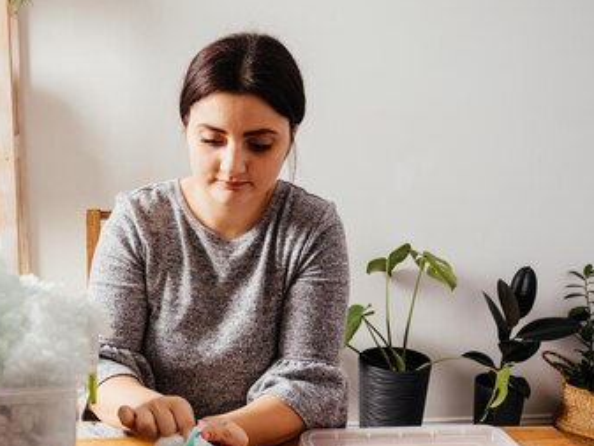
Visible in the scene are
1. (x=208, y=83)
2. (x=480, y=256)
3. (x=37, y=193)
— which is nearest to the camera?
(x=208, y=83)

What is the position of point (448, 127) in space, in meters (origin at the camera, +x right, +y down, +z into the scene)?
(0.50, -0.32, 2.46)

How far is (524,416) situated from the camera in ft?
9.05

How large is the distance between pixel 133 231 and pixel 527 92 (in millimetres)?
1733

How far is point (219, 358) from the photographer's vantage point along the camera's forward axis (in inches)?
46.5

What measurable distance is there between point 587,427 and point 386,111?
125 cm

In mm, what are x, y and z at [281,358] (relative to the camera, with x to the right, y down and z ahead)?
(-28, 234, 1185)

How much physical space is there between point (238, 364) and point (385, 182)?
1.37 meters

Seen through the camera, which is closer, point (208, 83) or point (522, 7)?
point (208, 83)

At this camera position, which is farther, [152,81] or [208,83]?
[152,81]

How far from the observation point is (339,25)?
231 centimetres

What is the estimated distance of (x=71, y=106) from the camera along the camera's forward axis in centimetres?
215

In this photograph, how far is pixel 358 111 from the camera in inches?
93.7

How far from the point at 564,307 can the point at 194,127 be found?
198cm

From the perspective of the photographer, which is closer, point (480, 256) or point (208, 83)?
point (208, 83)

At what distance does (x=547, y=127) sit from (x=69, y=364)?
7.56ft

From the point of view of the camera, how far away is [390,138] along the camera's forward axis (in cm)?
242

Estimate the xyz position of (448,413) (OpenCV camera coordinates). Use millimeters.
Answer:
(568, 725, 2674)

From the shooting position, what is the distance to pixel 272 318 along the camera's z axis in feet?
4.00

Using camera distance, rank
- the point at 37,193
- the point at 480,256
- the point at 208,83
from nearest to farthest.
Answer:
the point at 208,83 < the point at 37,193 < the point at 480,256

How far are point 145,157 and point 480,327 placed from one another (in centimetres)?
136

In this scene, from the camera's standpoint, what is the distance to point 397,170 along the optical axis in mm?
2447

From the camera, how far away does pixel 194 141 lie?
115 cm
